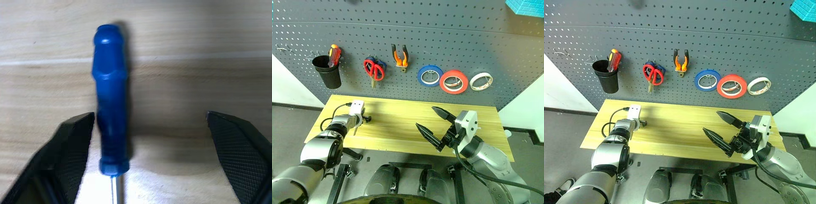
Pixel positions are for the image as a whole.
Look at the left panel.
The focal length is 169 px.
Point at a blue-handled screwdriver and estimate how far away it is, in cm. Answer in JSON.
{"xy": [111, 97], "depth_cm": 9.7}
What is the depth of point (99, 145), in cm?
11.1
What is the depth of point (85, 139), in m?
0.09
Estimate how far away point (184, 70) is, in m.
0.11
